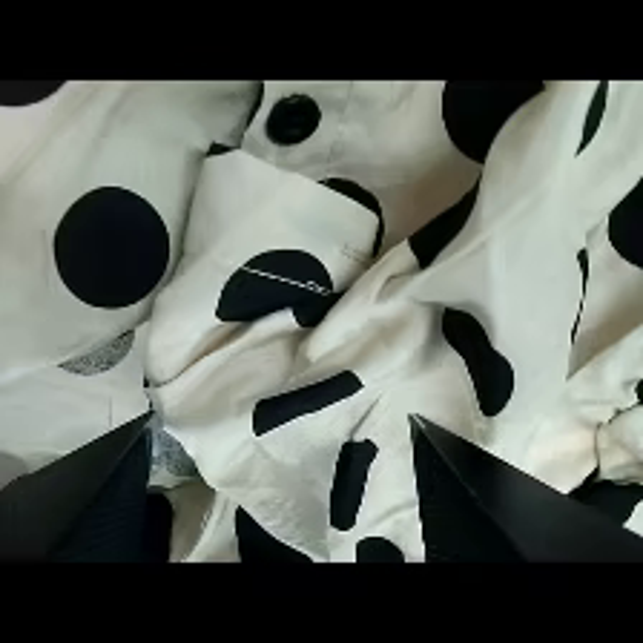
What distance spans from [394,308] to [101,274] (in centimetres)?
7.5

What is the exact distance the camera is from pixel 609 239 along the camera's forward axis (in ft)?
0.543

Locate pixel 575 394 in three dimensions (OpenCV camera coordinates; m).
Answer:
(0.084, 0.011, 0.187)

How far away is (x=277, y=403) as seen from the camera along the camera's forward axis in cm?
16.2

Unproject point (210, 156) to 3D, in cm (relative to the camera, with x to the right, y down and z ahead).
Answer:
(-1.6, -4.7, 15.3)

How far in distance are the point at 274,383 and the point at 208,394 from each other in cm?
1.7

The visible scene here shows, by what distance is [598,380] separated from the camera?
0.600 feet

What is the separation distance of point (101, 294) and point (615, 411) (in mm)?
149

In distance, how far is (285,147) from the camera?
0.155m

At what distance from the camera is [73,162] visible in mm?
158

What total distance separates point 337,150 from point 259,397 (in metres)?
0.062

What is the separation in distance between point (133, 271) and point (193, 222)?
2.2 centimetres

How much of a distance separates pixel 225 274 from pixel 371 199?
0.040 meters

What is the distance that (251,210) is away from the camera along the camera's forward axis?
0.500ft

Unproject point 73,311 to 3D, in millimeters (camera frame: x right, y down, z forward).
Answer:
(-55, -12, 175)

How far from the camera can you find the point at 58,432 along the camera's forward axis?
195 millimetres

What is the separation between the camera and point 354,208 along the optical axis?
0.157 meters

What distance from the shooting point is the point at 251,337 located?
0.532 ft
